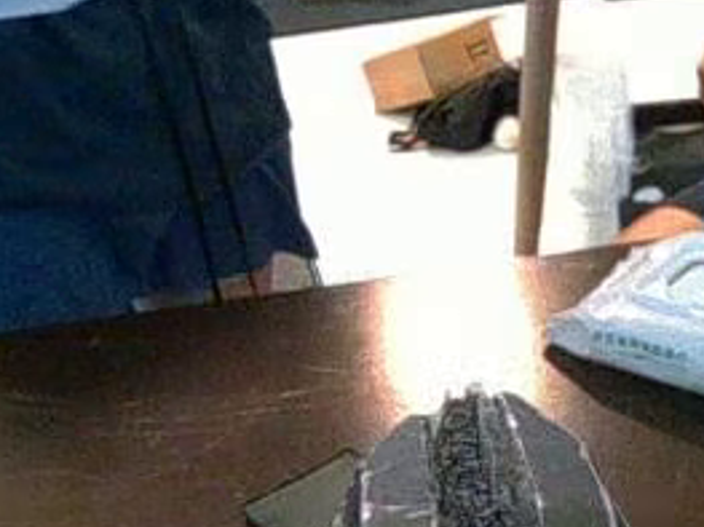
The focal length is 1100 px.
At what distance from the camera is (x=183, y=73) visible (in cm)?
74.0

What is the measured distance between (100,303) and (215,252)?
3.77 inches

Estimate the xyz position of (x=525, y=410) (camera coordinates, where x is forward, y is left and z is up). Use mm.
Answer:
(97, -16, -13)

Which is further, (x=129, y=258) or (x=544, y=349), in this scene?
(x=129, y=258)

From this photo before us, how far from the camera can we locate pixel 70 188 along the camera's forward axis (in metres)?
0.714

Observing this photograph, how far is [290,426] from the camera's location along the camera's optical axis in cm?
48.4

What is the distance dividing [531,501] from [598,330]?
40.4 centimetres

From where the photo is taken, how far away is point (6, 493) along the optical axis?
0.471m

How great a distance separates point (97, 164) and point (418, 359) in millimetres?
308

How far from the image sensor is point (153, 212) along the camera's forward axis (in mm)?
754

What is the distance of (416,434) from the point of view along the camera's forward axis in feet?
0.315

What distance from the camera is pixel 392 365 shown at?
51.6 cm

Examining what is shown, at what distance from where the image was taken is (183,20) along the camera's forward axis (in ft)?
2.405

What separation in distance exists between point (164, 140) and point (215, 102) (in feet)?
0.155

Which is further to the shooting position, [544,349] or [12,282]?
[12,282]

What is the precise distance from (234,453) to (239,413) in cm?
3.1

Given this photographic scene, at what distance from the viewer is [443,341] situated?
1.724 feet

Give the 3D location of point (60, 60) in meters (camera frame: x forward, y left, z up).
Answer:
(0.687, 0.185, 0.129)

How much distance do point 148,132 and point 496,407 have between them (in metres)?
0.664

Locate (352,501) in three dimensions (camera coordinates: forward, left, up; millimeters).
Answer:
(90, 0, -20)
